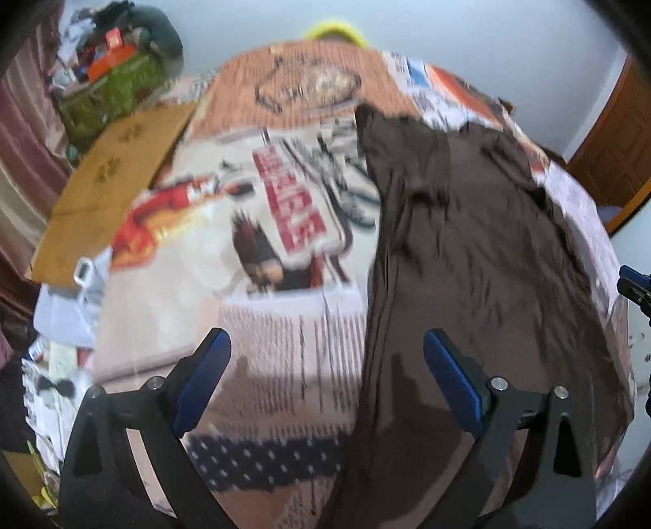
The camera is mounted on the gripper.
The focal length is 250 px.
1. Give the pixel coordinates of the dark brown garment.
(x=480, y=252)
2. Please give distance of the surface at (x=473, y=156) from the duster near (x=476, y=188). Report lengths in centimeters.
not in frame
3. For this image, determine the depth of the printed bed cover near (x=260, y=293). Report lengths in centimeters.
19.3 cm
